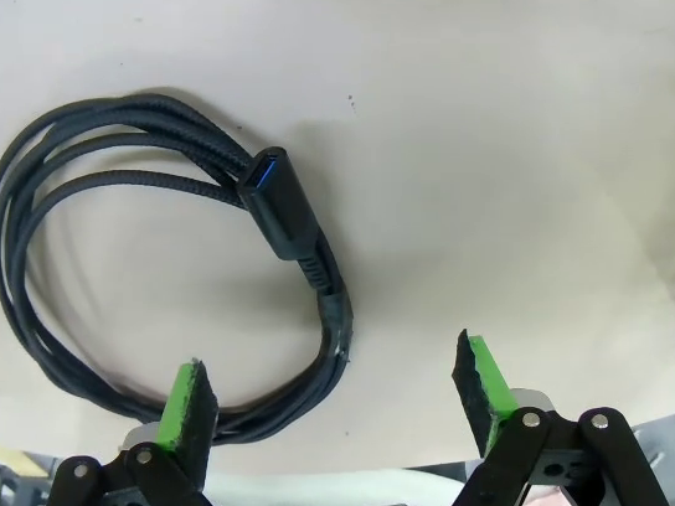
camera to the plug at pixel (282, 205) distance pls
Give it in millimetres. 121 millimetres or so.
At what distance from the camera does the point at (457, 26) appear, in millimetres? 126 millimetres, roughly.
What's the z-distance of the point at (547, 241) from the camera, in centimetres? Depth: 17.5 centimetres.
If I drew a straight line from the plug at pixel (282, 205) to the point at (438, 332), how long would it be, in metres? Somewhere around 0.110 metres.
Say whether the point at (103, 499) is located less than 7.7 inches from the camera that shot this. yes
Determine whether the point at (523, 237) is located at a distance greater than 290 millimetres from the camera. no
